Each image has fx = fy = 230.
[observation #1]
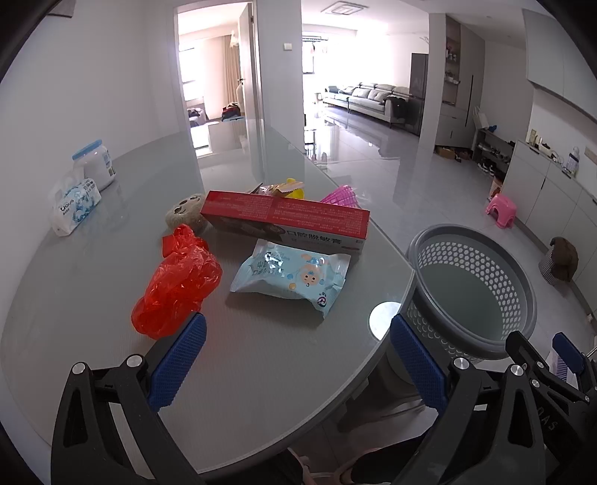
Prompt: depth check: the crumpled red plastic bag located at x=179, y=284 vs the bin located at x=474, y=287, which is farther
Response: bin

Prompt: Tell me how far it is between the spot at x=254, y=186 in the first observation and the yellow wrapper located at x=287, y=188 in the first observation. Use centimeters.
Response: 18.7

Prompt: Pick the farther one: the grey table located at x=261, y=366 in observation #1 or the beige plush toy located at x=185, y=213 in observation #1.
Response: beige plush toy

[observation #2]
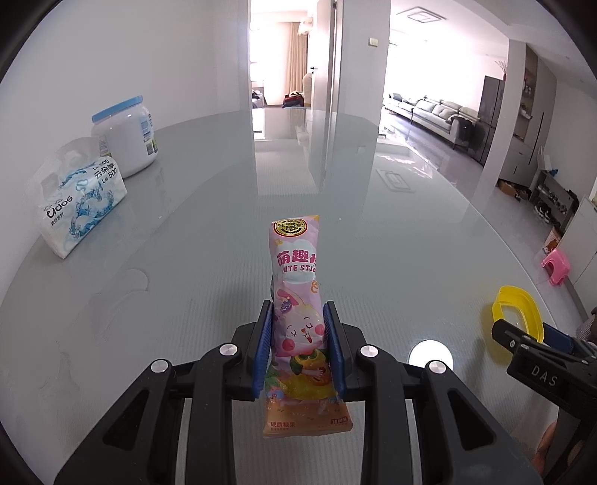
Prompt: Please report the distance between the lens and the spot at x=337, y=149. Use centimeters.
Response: 43.2

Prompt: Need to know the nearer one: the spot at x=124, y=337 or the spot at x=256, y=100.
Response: spot at x=124, y=337

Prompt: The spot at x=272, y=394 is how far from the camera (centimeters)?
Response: 8.6

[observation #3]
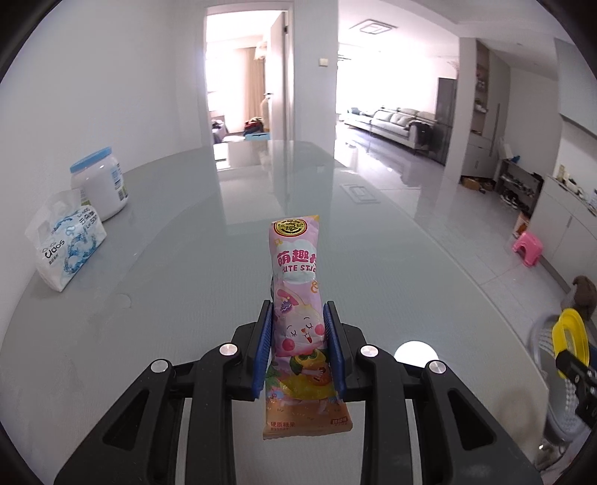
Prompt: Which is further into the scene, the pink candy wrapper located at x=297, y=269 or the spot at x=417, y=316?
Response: spot at x=417, y=316

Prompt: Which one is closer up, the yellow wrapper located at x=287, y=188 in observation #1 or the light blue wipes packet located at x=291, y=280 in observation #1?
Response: light blue wipes packet

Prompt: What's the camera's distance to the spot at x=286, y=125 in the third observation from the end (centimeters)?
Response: 216.6

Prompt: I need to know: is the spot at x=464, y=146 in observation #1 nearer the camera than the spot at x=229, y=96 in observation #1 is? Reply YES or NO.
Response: YES

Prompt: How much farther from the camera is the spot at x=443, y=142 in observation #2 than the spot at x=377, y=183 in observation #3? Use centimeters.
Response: 101.8

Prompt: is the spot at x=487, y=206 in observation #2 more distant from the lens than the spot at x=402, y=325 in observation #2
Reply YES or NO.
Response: YES

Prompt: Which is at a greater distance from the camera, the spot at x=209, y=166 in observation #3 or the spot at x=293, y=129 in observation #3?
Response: spot at x=293, y=129 in observation #3

